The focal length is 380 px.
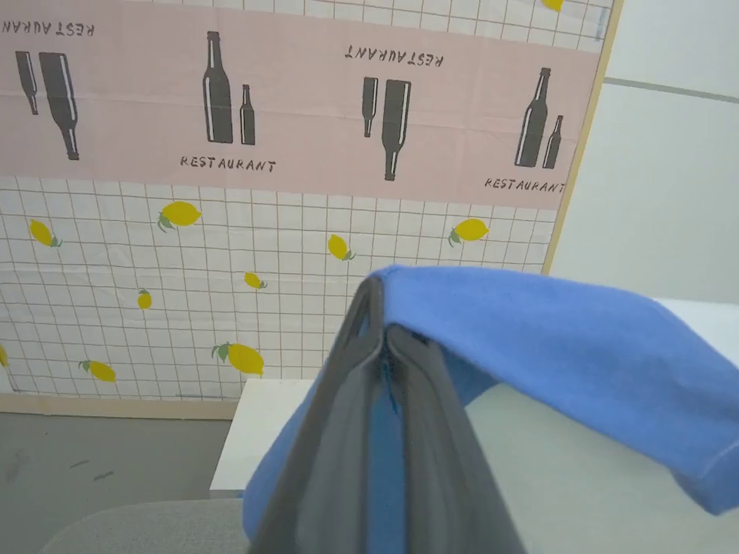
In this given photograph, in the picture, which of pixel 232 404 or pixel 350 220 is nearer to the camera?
pixel 350 220

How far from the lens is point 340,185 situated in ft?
2.48

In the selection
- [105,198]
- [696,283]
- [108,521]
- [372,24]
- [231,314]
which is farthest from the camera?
[696,283]

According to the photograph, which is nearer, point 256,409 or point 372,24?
point 372,24

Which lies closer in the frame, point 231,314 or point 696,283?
point 231,314

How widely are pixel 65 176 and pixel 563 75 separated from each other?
3.186ft

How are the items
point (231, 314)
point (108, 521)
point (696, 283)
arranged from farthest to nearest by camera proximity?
point (696, 283) → point (231, 314) → point (108, 521)

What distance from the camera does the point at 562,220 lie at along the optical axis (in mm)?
817

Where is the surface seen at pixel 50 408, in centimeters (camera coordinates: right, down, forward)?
(-82.2, 33.9, 95.6)

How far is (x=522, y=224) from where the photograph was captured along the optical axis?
821mm

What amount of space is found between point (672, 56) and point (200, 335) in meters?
1.31

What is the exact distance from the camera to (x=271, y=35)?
0.63m

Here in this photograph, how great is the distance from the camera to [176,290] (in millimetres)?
830

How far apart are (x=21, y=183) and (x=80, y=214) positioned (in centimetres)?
11.7

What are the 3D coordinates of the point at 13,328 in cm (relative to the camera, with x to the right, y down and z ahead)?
(-81.6, 11.8, 84.2)

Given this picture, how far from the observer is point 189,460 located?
35.79 inches

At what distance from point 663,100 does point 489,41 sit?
1.901 feet

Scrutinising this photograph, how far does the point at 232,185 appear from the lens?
739mm

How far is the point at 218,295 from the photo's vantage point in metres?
0.84

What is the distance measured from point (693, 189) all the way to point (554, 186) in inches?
22.50

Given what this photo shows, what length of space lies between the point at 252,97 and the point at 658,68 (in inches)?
37.48

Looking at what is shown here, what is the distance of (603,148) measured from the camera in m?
0.95

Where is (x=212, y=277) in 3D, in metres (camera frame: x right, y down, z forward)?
(-0.343, -0.001, 0.823)
